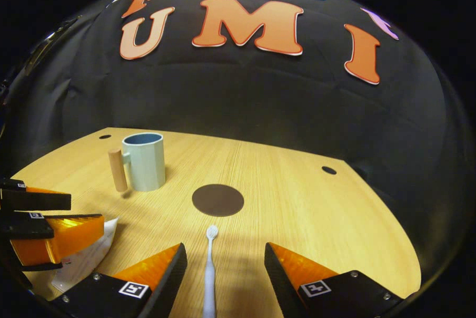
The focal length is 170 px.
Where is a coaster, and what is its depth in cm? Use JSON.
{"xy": [217, 200], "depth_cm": 26.0}
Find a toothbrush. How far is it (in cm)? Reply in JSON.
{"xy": [209, 281], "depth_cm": 13.7}
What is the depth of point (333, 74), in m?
0.347
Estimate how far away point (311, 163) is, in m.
0.437
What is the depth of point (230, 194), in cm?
27.8
